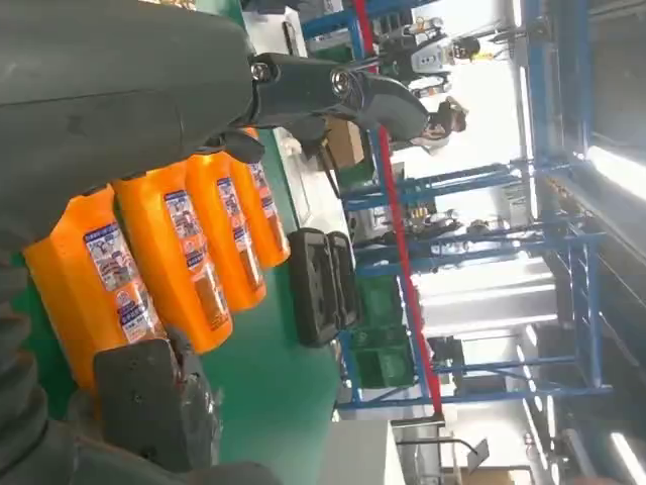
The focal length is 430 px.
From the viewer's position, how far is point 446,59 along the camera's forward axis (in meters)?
3.066

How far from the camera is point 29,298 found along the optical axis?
334mm

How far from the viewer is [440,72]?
3106 mm

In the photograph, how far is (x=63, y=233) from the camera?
31.4 cm
